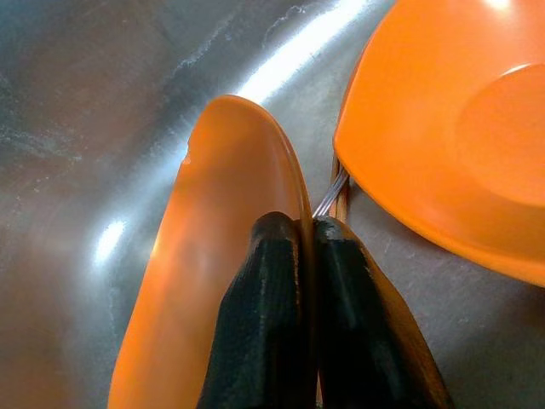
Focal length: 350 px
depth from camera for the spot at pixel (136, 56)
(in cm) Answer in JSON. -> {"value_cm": 23}
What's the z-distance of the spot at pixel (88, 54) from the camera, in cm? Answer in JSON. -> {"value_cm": 21}
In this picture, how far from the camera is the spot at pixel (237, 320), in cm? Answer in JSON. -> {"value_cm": 6}
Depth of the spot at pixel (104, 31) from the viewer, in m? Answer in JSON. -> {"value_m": 0.21}
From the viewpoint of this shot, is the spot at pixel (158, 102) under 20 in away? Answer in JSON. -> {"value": true}
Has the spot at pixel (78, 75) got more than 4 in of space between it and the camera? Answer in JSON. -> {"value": true}
